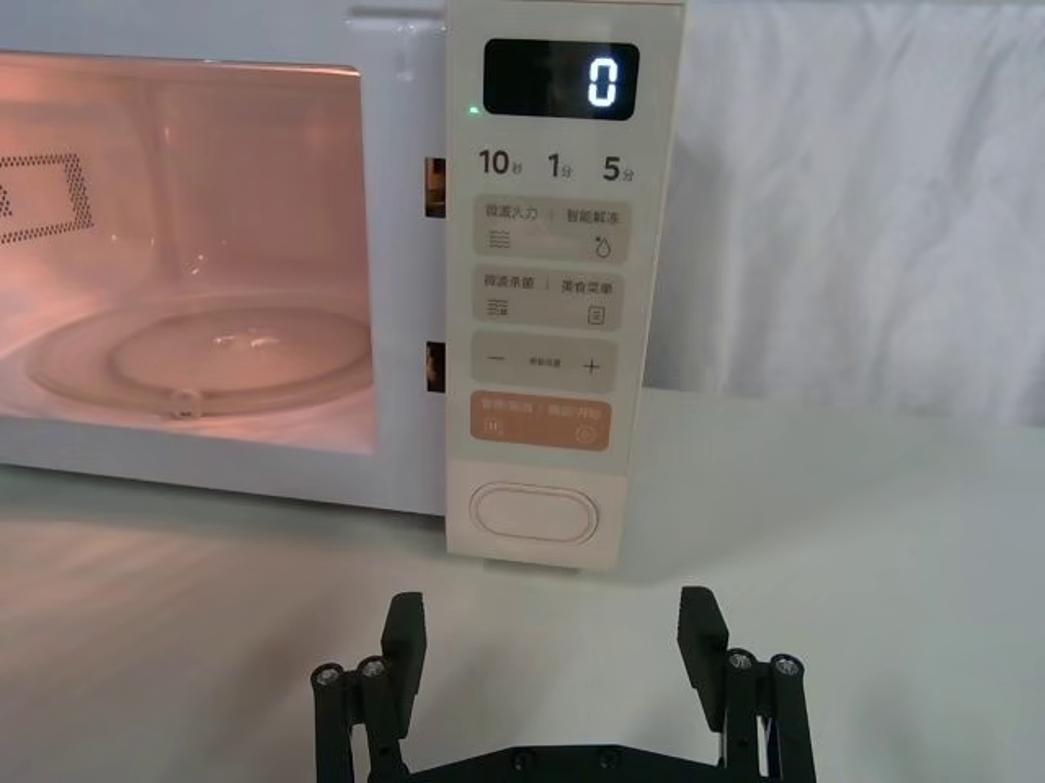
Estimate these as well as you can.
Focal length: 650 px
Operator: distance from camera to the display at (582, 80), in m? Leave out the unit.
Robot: 0.22
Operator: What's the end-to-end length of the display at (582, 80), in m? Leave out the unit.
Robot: 0.05
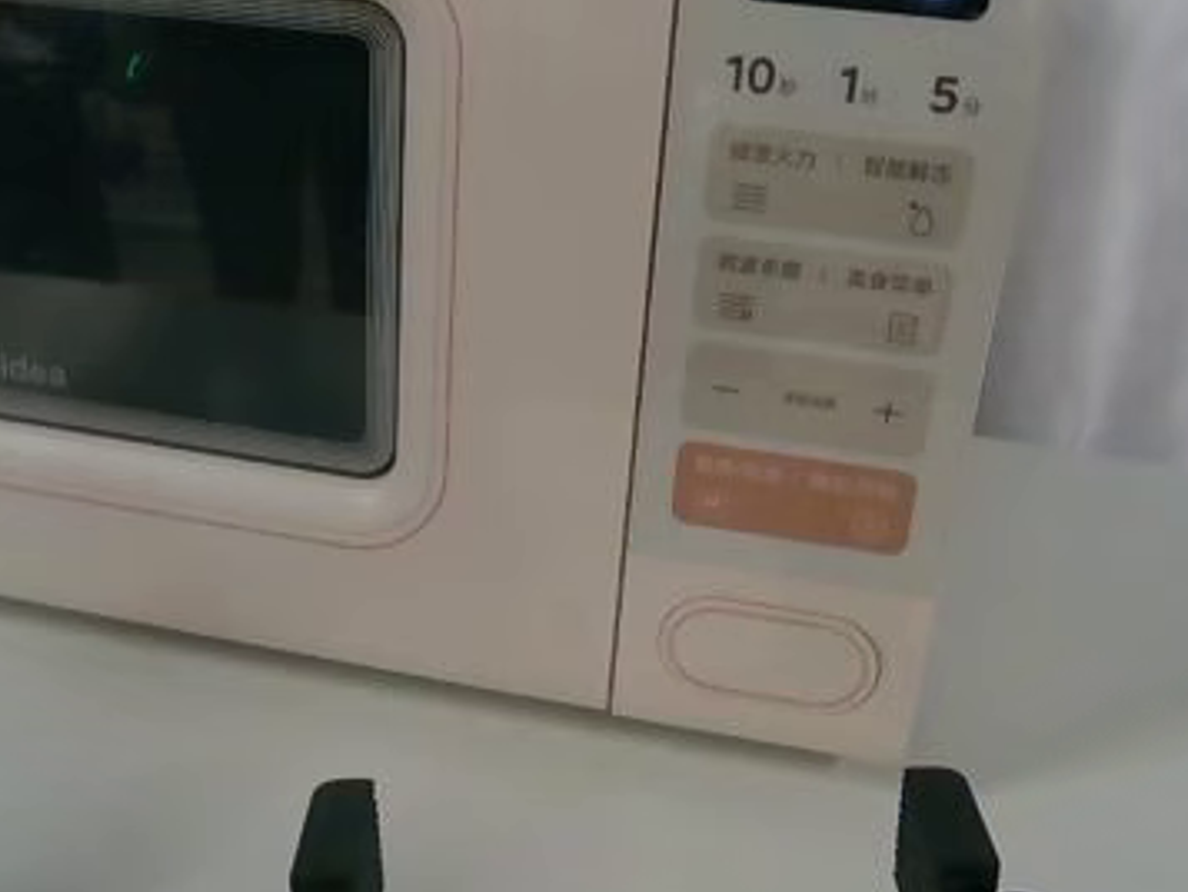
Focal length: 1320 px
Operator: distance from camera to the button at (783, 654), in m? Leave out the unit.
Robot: 0.34
